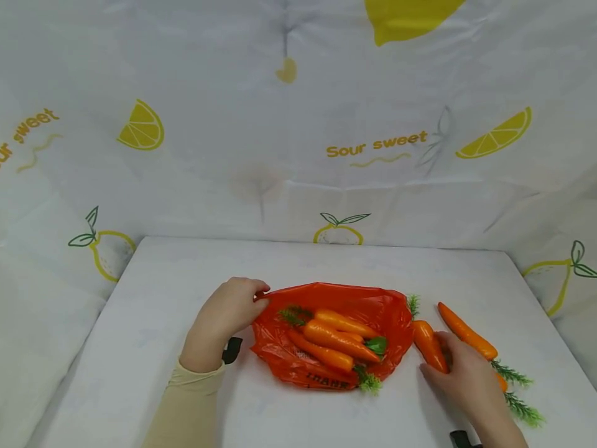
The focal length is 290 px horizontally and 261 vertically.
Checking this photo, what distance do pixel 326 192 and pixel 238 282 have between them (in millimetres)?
270

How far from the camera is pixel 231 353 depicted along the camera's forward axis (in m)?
0.489

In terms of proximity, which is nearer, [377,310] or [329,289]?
[329,289]

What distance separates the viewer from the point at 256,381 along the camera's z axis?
53.2 cm

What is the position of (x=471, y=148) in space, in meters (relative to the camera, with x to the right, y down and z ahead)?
(0.319, -0.154, 0.536)

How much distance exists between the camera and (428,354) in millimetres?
574

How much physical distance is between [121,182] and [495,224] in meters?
0.828

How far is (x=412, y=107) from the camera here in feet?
1.456

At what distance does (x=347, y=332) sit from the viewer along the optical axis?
571 mm

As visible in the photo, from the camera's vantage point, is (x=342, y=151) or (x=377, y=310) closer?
(x=342, y=151)

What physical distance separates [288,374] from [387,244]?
1.425ft

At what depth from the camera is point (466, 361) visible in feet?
1.585

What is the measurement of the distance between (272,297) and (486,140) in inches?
19.94

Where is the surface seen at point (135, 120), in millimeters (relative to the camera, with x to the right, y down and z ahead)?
(-264, -186, 470)

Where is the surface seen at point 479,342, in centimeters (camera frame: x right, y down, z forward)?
(35.8, 26.1, 57.4)

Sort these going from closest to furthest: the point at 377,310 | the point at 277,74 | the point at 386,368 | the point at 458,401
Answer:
the point at 277,74, the point at 458,401, the point at 386,368, the point at 377,310

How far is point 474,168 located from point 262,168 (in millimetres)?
415

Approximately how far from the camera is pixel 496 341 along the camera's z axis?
63.2cm

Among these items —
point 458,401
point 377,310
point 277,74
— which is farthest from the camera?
point 377,310

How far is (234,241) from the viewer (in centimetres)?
81.1

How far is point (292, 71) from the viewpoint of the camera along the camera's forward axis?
1.348ft

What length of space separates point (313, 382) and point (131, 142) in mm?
570

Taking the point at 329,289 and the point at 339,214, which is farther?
the point at 339,214
